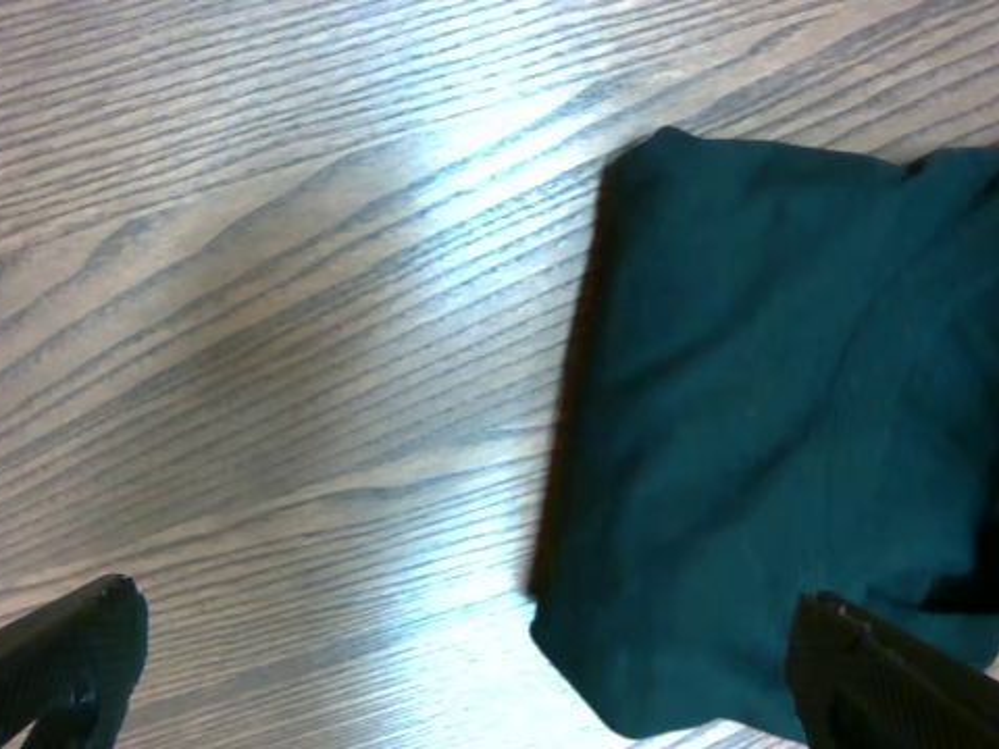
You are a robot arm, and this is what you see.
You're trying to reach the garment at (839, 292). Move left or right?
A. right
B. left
A. right
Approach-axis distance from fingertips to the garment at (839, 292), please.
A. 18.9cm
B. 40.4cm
A. 18.9cm
